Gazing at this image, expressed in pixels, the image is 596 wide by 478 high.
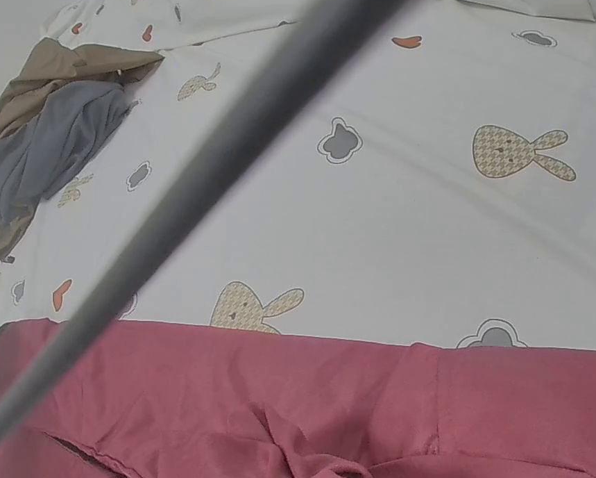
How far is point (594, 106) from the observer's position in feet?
0.859

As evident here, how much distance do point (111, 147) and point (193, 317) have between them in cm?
41.9

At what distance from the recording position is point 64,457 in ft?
0.839

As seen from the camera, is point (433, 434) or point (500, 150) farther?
point (500, 150)

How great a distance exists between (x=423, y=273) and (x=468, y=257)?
33 mm

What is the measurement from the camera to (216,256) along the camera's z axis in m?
0.329

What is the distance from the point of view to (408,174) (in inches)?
11.52

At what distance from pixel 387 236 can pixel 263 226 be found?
113 millimetres

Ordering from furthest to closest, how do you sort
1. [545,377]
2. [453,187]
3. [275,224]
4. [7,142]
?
[7,142] → [275,224] → [453,187] → [545,377]

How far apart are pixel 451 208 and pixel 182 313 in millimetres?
239

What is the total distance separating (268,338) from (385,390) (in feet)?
0.298

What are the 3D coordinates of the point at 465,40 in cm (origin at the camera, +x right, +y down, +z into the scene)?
(17.7, -22.7, 36.6)

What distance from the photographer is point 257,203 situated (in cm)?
34.3

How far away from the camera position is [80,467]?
245 millimetres

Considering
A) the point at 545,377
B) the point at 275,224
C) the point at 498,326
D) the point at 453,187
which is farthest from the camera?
the point at 275,224

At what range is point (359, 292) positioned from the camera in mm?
251

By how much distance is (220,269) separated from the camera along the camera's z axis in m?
0.317

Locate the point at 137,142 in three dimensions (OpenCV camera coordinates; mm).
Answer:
(-243, -155, 537)

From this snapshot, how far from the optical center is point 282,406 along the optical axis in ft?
0.646

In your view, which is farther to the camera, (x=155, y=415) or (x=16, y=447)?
(x=16, y=447)

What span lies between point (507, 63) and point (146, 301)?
1.403ft

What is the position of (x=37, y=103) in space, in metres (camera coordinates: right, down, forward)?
(-0.462, -0.267, 0.573)

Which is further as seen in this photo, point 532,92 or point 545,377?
point 532,92
